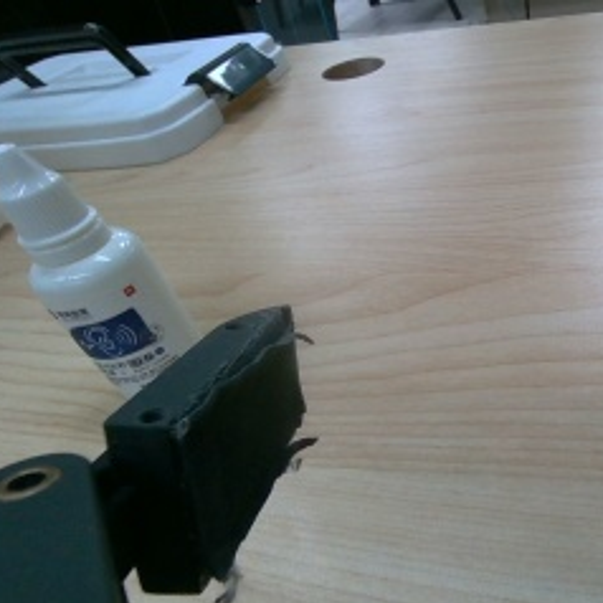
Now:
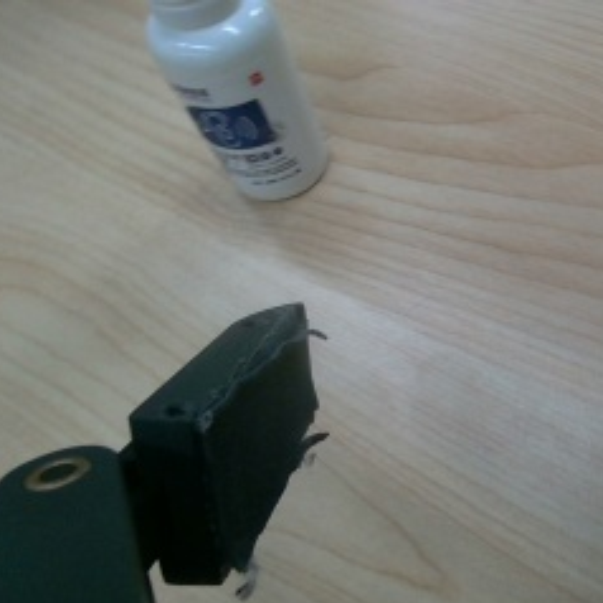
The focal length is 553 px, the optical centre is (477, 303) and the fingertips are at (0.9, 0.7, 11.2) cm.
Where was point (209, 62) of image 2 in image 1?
[85, 284]
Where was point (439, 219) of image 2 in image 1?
[316, 372]
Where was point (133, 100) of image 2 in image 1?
[23, 360]
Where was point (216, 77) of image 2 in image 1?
[93, 296]
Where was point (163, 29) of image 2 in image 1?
[43, 270]
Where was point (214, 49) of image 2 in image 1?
[89, 275]
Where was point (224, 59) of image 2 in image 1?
[99, 280]
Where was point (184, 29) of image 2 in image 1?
[60, 265]
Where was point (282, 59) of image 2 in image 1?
[152, 274]
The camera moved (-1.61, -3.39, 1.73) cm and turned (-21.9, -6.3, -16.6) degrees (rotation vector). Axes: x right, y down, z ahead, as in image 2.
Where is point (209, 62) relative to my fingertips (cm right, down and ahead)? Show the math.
Match in image 1: (85, 284)
Lens distortion: small
Corrected for the turn = (85, 284) rotated by (21.9, 6.3, 16.6) degrees = (181, -44)
Parallax in y = -44 - 62 = -106 px
Pixels from centre = -44 - 303 = -347 px
Depth = (focal length * move down - pixels from centre * move ahead) / parallax = (553 * (-3.39) - (-347) * 1.73) / (-106) = (-1874.67 - (-600.31)) / (-106) = -1274.36 / (-106) = 12.0 cm
Right of the camera = (x - centre x) * depth / focal length = (209 - 477) * 12.0 / 553 = -5.8 cm
Down from the camera = (y - centre y) * depth / focal length = (62 - 303) * 12.0 / 553 = -5.2 cm
Offset = (right, down, depth) - fingertips = (-5.8, -5.2, 12.0) - (0.9, 0.7, 11.2) = (-6.7, -5.9, 0.8) cm
Is that point where the fingertips would close? no
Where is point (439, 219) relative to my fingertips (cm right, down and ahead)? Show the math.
Match in image 1: (316, 372)
Lens distortion: small
Corrected for the turn = (316, 372) rotated by (21.9, 6.3, 16.6) degrees = (393, 119)
Parallax in y = 119 - 219 = -100 px
Pixels from centre = 119 - 303 = -184 px
Depth = (focal length * move down - pixels from centre * move ahead) / parallax = (553 * (-3.39) - (-184) * 1.73) / (-100) = (-1874.67 - (-318.32)) / (-100) = -1556.35 / (-100) = 15.6 cm
Right of the camera = (x - centre x) * depth / focal length = (439 - 477) * 15.6 / 553 = -1.1 cm
Down from the camera = (y - centre y) * depth / focal length = (219 - 303) * 15.6 / 553 = -2.4 cm
Offset = (right, down, depth) - fingertips = (-1.1, -2.4, 15.6) - (0.9, 0.7, 11.2) = (-2.0, -3.1, 4.4) cm
Is that point where the fingertips would close? no
